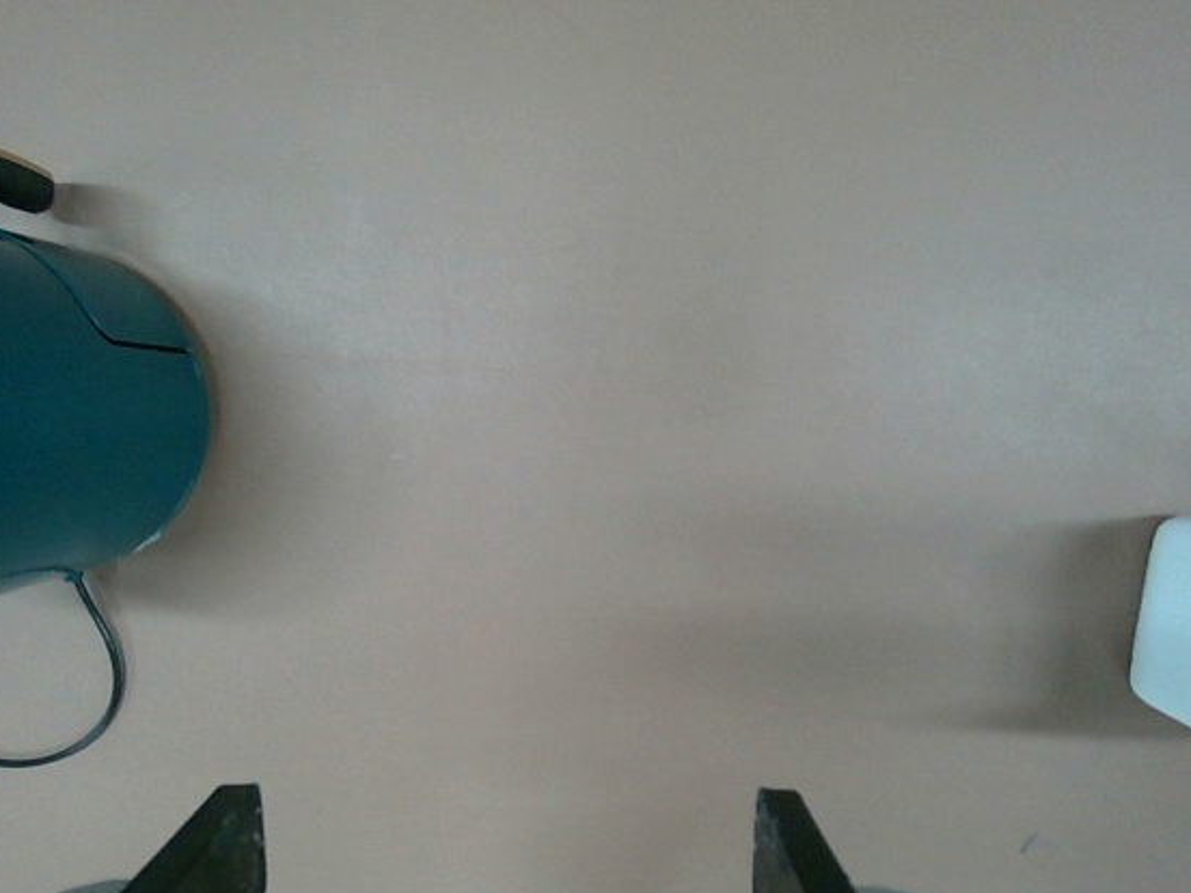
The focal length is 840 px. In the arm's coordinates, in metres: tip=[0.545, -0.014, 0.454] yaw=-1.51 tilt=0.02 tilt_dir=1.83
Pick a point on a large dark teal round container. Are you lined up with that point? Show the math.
Large dark teal round container: pixel (39, 408)
Spot straight below the gripper: (560, 553)
Offset right in the image ≈ -0.257 m
Offset up in the image ≈ 0.102 m
Image right, in the arm's axes = (cos(yaw), sin(yaw)) = (cos(-1.51), sin(-1.51)) = (0.061, -0.998)
Image up, in the arm's axes = (-sin(yaw), cos(yaw)) = (0.998, 0.061)
Move = offset right × image right + offset up × image up = -0.257 × (0.061, -0.998) + 0.102 × (0.998, 0.061) = (0.086, 0.263) m
New position = tip + move = (0.545, -0.014) + (0.086, 0.263) = (0.631, 0.249) m
Distance to move = √(0.086² + 0.263²) = 0.277 m
Lined up (within 0.02 m)? 0.277 ≥ 0.02, so no
